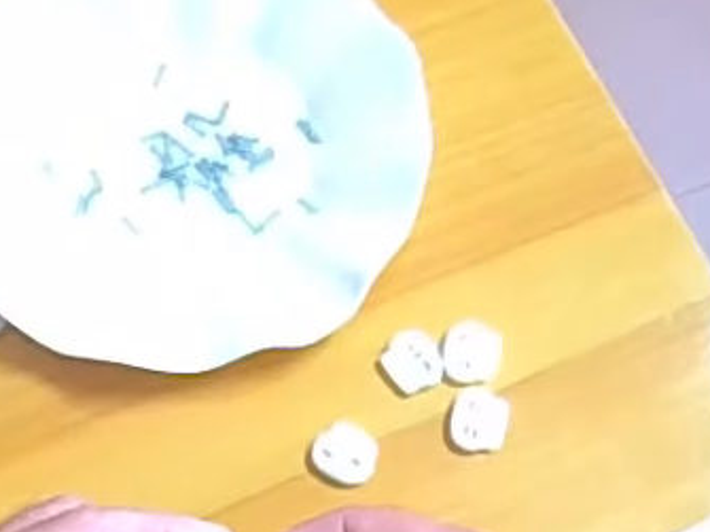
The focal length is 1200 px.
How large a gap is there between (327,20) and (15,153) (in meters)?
0.13

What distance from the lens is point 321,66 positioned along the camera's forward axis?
482 mm

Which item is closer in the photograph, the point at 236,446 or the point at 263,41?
the point at 236,446

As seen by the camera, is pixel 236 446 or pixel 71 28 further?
pixel 71 28

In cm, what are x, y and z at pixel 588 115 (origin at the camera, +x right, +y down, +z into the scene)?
(9.3, -6.0, 48.4)

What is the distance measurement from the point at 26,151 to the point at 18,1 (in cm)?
6.1

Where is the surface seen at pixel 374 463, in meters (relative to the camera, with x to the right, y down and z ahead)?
(0.007, 0.070, 0.427)

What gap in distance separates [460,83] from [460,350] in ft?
0.36

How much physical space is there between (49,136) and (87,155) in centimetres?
1.6

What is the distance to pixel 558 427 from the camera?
1.442 feet

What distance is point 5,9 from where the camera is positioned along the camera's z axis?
0.48m

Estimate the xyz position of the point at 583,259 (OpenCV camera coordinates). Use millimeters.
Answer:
(90, -2, 475)

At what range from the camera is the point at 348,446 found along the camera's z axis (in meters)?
0.43

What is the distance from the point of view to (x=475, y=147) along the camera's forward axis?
1.561ft

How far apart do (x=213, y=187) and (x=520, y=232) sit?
0.12 m

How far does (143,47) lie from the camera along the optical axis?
19.15 inches

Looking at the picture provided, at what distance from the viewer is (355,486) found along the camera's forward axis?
1.391ft

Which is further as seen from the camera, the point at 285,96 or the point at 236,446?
the point at 285,96

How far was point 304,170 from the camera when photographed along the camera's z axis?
1.548 feet

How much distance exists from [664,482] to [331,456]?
0.12 meters

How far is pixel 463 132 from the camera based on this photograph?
0.48 meters
